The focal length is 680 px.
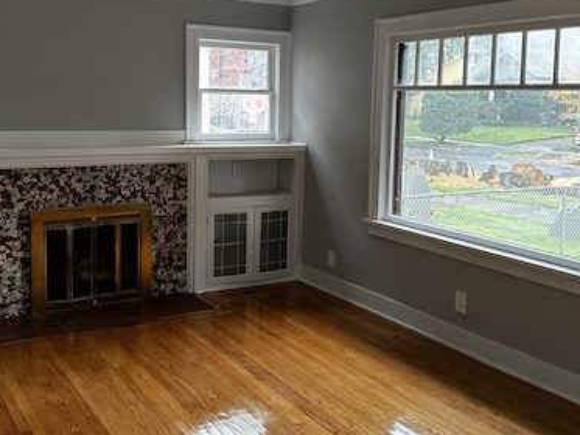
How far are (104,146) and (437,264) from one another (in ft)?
8.06

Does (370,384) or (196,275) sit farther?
(196,275)

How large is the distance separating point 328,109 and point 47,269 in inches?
93.5

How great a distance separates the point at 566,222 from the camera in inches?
143

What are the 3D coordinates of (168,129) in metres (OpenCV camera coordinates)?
(-0.94, -0.68, 5.15)

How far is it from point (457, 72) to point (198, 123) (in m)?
2.09

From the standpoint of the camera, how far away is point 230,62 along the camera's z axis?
17.6 feet

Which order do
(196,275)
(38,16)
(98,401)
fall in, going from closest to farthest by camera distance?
(98,401) → (38,16) → (196,275)

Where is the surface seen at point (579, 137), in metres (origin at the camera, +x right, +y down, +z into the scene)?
(1.49, -0.42, 3.51)

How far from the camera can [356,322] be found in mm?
4770

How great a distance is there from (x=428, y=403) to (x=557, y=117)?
1.64m

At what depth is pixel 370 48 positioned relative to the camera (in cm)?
474

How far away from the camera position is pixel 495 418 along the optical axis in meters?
3.42

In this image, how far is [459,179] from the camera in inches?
168

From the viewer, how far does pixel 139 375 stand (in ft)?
12.5

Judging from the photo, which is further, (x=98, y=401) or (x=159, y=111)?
(x=159, y=111)

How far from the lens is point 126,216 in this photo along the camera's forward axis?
486 cm

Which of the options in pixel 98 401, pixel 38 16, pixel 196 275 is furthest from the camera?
pixel 196 275

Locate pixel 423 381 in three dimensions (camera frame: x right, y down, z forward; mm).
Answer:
(733, 896, 3835)

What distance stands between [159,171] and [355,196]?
1476 mm

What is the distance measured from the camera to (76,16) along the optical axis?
462 cm

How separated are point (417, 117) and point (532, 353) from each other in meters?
1.64

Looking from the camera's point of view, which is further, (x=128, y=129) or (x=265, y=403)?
(x=128, y=129)
